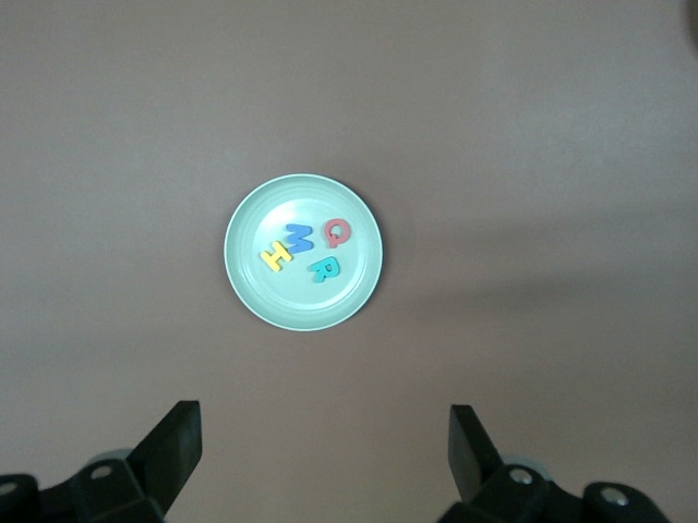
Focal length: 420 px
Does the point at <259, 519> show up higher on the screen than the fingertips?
No.
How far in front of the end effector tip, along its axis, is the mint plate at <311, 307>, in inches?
Approximately 15.5in.
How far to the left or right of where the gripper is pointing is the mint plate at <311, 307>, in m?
Left by 0.045m.
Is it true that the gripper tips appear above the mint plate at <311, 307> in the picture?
No.
